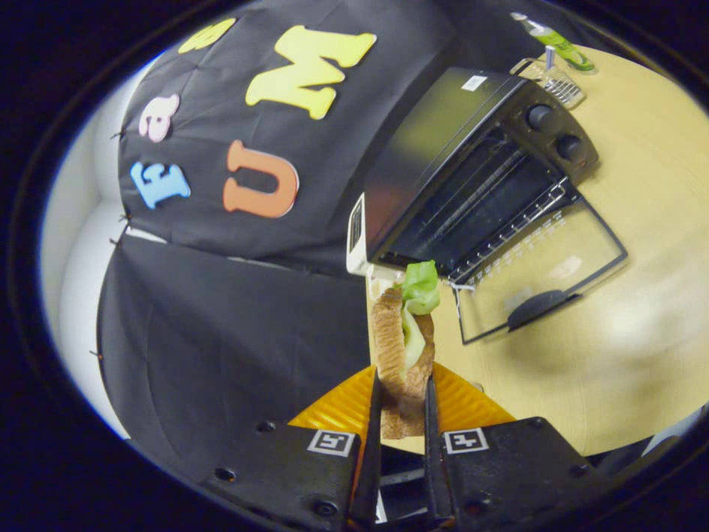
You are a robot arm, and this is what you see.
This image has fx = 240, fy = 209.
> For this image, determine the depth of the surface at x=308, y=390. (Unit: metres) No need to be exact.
0.88 metres.
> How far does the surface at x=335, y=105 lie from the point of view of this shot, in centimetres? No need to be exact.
50 centimetres.
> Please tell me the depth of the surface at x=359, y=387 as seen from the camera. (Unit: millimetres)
109 millimetres.
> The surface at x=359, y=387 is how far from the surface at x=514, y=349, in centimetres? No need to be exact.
29 centimetres.
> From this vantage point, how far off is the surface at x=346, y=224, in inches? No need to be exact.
31 inches.
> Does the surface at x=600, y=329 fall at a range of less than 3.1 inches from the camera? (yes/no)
No.
